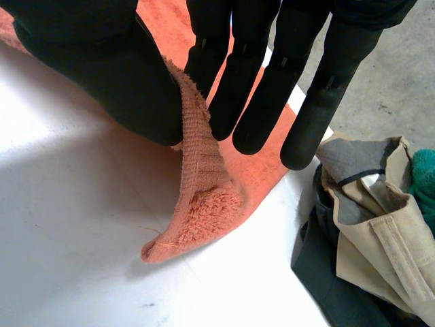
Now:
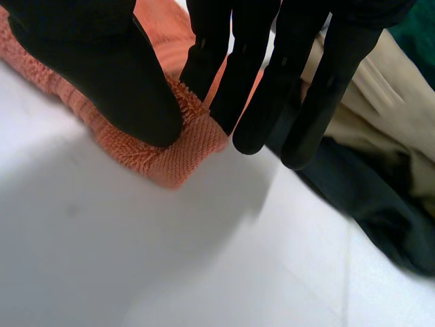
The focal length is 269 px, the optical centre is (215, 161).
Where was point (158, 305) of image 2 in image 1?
out of view
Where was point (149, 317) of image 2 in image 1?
out of view
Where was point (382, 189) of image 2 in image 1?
out of view
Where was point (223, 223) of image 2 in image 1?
out of view
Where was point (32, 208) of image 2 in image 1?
out of view
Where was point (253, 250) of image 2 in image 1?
out of view
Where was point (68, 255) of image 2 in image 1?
out of view
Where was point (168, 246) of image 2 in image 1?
out of view
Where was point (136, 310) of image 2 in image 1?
out of view
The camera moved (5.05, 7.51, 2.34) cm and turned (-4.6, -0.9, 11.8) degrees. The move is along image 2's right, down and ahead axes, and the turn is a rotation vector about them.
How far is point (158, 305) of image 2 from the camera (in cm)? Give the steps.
In image 1: out of view, so can't triangulate
Depth by eye ≈ 9.9 cm
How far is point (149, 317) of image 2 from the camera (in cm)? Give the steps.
In image 1: out of view, so can't triangulate
Depth by eye ≈ 9.6 cm
